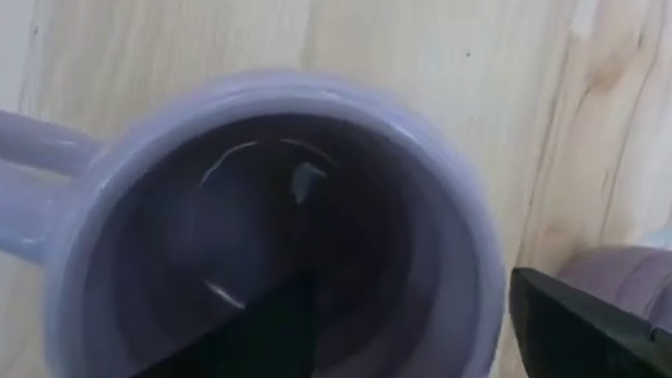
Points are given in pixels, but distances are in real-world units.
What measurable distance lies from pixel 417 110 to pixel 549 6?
7.1 cm

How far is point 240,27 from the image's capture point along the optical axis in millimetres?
179

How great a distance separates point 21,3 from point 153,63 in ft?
0.61

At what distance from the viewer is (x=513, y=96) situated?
19.7 centimetres

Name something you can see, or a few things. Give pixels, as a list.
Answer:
- mug (279,255)

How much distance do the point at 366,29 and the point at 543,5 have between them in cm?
7.5

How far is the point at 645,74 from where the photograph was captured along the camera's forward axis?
0.37m

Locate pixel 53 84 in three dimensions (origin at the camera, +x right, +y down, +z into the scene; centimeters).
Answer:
(-9.6, -3.5, 17.1)

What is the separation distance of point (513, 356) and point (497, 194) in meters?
0.23

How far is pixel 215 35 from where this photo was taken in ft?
0.58

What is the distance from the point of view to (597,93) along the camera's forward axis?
0.37 metres

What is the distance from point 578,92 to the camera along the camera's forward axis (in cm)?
36.3

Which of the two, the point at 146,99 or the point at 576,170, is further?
the point at 576,170

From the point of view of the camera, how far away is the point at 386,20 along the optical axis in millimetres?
186

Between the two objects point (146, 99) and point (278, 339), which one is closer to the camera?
point (278, 339)

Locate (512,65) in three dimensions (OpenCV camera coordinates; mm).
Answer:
(72, -51, 196)

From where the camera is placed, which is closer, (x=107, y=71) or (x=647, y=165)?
(x=107, y=71)

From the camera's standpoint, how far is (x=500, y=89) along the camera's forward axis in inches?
7.72
